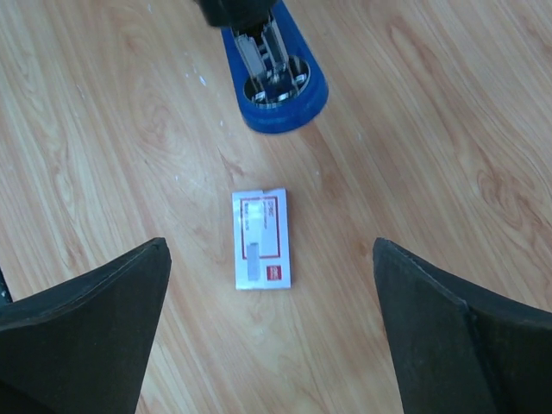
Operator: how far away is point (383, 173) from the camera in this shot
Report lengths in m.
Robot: 0.266
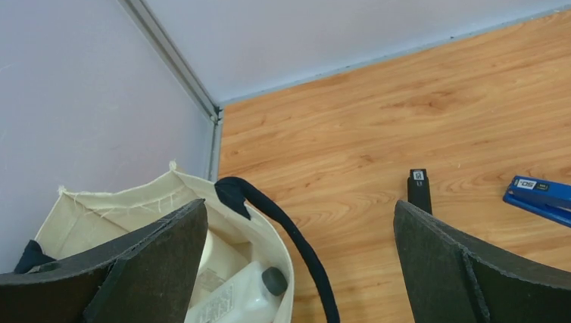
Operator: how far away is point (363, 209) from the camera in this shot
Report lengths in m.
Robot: 0.511
